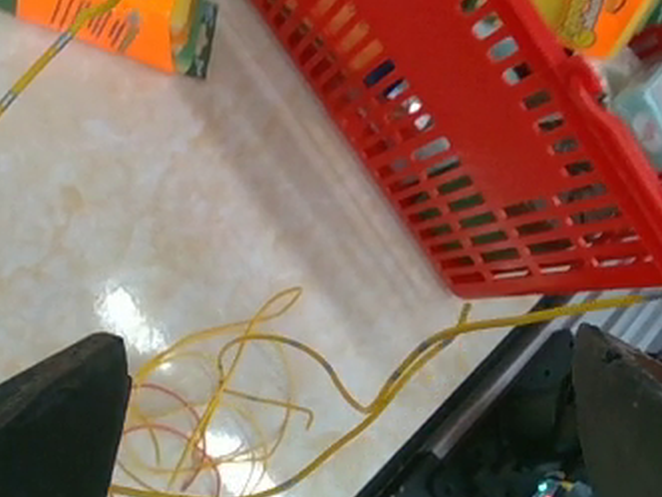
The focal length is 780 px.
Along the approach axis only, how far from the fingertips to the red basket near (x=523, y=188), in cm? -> About 26.4 cm, forward only.
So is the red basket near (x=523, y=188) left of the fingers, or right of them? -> The red basket near (x=523, y=188)? right.
